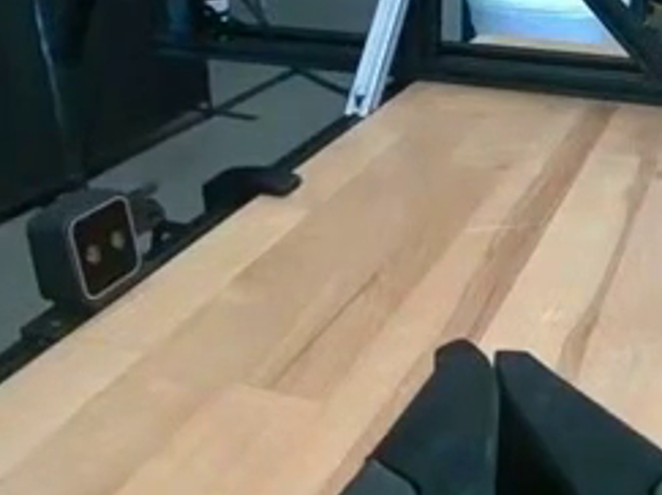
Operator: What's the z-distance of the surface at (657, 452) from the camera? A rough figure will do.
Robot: About 77mm.
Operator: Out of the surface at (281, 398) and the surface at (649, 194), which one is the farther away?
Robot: I think the surface at (649, 194).
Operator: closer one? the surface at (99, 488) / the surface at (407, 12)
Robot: Going with the surface at (99, 488).
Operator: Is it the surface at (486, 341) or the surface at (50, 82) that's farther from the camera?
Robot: Looks like the surface at (50, 82).
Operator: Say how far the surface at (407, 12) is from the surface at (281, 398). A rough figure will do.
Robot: Close to 480mm.
